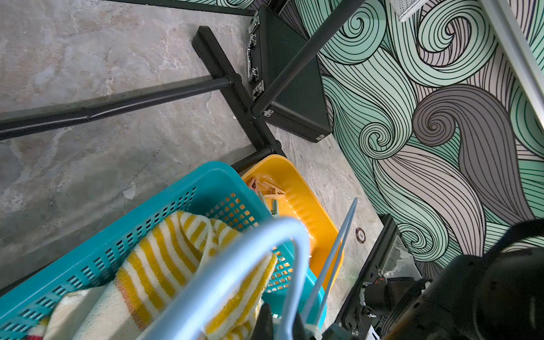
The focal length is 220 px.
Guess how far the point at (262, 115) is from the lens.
about 19.6 inches
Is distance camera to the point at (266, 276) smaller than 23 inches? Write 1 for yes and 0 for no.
1
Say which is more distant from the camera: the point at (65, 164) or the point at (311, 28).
the point at (311, 28)
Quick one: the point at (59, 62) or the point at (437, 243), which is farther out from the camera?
the point at (437, 243)
